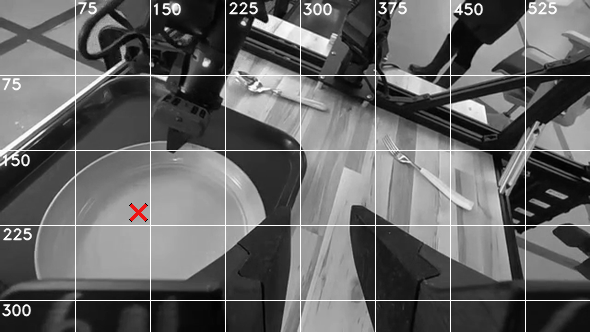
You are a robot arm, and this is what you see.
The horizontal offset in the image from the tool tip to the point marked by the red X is 21.8cm to the left.
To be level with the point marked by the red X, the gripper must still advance 24.8cm.
